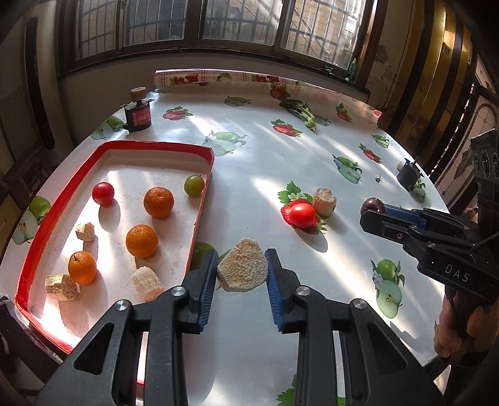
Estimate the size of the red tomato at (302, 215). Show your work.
Physical size ≈ 3.1 cm
Endpoints: (302, 203), (302, 228)
Size in the image = 228 - 203 = 25 px
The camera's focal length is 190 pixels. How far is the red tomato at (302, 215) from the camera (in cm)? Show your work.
Depth = focal length · physical size / size in the image = 190 · 3.1 / 25 = 23.6 cm
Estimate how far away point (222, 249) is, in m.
0.208
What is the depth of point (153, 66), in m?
1.047
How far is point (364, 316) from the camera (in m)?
0.056
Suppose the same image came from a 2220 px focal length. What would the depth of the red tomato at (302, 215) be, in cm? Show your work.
Depth = focal length · physical size / size in the image = 2220 · 3.1 / 25 = 275.3 cm
